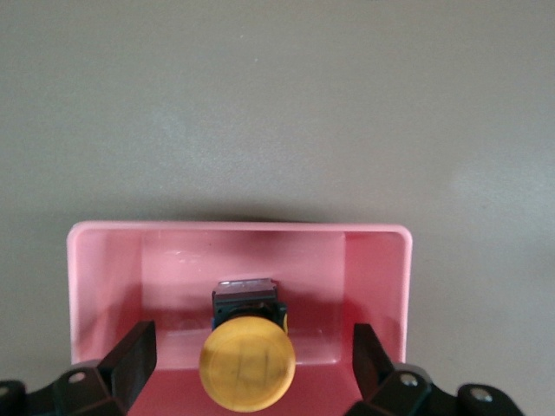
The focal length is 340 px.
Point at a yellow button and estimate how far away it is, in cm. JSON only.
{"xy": [247, 355], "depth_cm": 13.1}
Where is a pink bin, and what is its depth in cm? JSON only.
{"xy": [340, 275], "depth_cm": 21.7}
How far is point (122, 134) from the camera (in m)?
0.20
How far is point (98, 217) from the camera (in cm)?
19.9
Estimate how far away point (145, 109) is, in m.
0.20
